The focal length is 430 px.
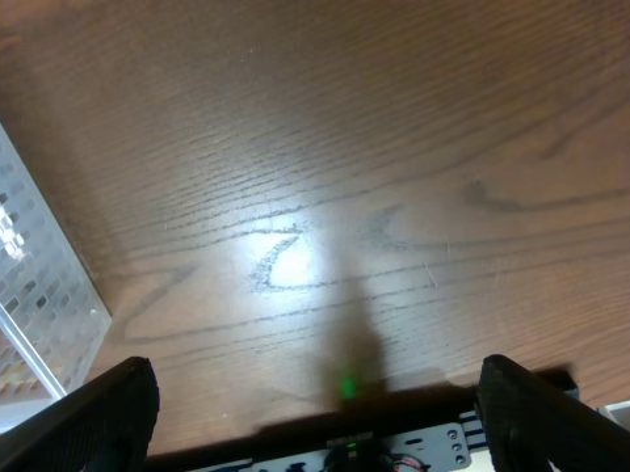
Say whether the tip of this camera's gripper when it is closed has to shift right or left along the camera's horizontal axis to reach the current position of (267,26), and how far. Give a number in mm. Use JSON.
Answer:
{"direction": "left", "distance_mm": 27}

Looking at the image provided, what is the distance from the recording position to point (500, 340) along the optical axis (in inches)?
14.19

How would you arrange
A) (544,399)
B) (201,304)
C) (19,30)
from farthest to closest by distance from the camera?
(201,304), (19,30), (544,399)

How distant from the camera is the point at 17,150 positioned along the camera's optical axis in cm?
28.3

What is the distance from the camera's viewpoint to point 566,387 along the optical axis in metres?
0.38

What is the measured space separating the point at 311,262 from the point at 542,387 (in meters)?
0.25

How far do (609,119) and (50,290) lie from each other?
398 mm

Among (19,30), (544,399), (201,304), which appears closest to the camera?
(544,399)

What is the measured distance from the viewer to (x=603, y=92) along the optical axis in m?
0.26

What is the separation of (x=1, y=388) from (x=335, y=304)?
0.27 meters

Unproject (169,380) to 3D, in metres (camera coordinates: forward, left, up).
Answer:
(0.387, 0.133, -0.133)

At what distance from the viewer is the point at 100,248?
12.58 inches

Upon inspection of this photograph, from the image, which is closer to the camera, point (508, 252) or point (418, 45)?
point (418, 45)

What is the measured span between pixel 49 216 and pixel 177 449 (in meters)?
0.27

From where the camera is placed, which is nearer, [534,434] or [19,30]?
[534,434]

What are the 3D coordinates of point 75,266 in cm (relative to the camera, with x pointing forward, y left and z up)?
(32.7, 18.6, -2.4)

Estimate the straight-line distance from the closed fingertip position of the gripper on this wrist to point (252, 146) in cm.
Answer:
21.2

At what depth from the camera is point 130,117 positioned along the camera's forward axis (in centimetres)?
27.2

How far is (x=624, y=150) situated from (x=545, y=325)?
15.0 centimetres

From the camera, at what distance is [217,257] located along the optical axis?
323mm

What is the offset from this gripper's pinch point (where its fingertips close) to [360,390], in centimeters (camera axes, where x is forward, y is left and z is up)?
(29.5, -4.3, -10.6)

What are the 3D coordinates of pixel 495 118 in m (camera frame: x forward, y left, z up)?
(0.271, -0.115, 0.075)

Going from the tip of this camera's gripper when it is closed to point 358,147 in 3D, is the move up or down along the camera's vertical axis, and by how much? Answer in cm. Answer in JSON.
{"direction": "up", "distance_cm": 9.3}

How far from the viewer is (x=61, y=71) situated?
0.26m

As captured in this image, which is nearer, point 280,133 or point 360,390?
point 280,133

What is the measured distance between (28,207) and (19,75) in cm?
8.7

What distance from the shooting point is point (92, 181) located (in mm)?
294
